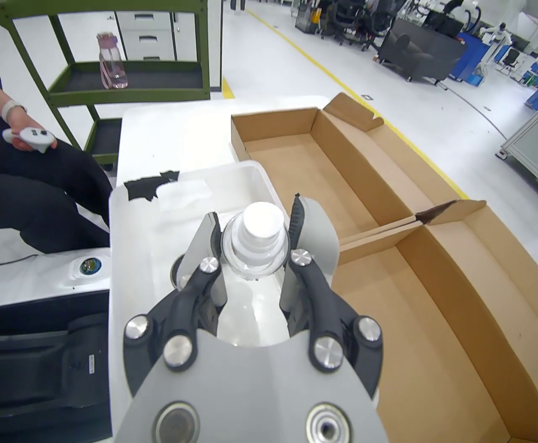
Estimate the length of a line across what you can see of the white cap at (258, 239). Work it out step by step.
Real span ≈ 3.4 cm
Opposite edges: (258, 201), (258, 265)
Span in pixels = 265 - 201 = 64 px
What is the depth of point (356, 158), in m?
0.385
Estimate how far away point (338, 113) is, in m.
0.478
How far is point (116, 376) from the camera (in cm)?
15.2
